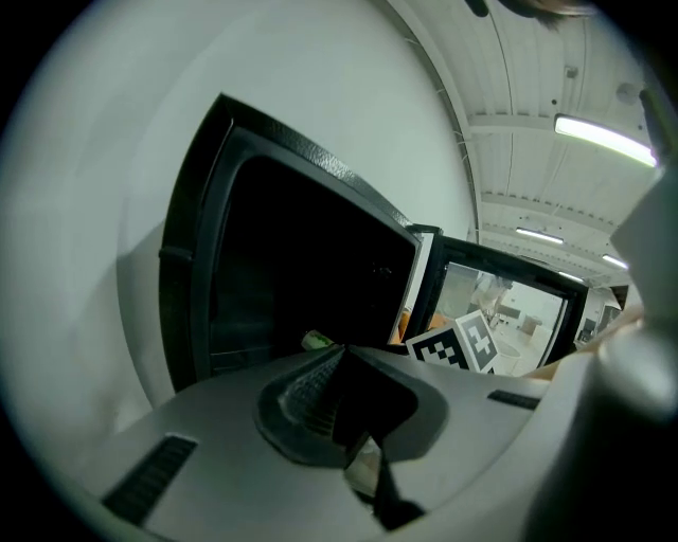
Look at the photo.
For this image, determine the depth of the green bottle near [317, 341].
39.0 cm
What's the depth of the spot at pixel [470, 187] in this frame?
227.2 cm
what depth is the spot at pixel [411, 347] at
16.2 cm
Compare the depth of the spot at pixel [329, 164] and the spot at pixel [491, 229]. Which is farther?
the spot at pixel [491, 229]
What's the distance from my viewpoint to the spot at pixel [352, 351]?
9.6 cm
